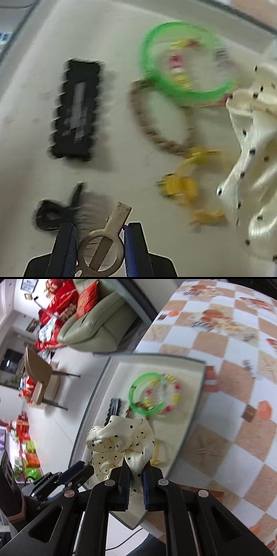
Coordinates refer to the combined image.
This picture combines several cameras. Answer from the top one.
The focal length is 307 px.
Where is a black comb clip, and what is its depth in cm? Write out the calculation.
Location: (78, 110)
Endpoints: (56, 107), (98, 112)
Span in the image = √((98 − 56)² + (112 − 107)²) = 42 px
Physical span ≈ 2.9 cm
Depth = focal length × physical span ÷ span in the image = 307 × 2.9 ÷ 42 = 21.2 cm
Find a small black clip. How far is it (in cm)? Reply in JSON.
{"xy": [56, 214], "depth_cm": 17.0}
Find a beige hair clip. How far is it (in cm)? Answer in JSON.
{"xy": [100, 254], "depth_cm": 12.8}
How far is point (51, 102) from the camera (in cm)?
21.5
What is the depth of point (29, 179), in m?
0.192
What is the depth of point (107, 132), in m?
0.209
